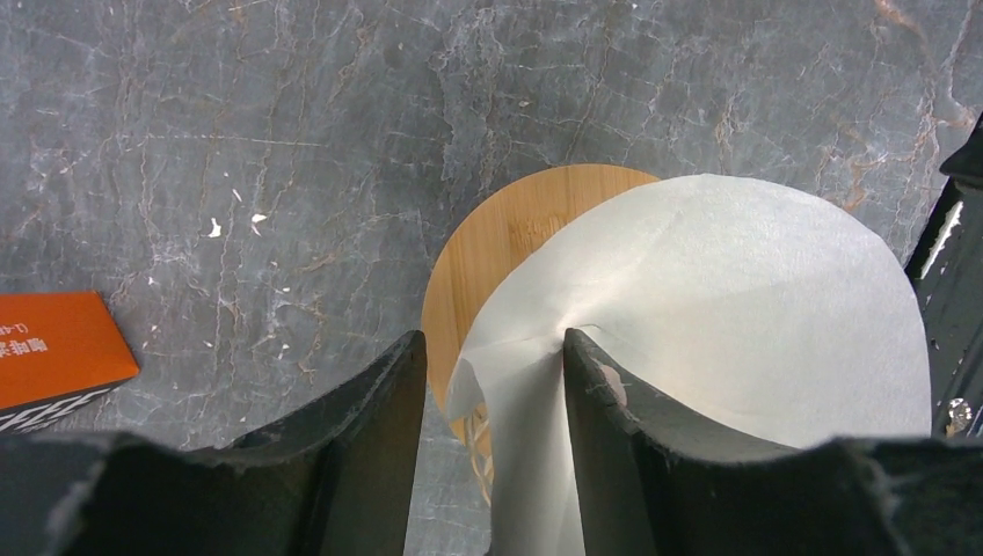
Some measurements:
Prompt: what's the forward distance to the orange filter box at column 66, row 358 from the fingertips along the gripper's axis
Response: 4.0 centimeters

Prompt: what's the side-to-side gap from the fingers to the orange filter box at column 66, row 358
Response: left by 20.1 centimeters

